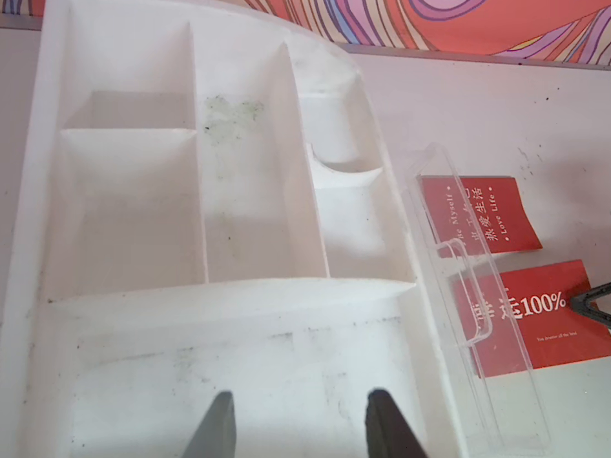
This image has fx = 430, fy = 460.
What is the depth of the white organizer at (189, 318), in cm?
18.0
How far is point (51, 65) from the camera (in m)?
0.17
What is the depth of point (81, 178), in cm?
18.8
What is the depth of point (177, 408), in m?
0.18
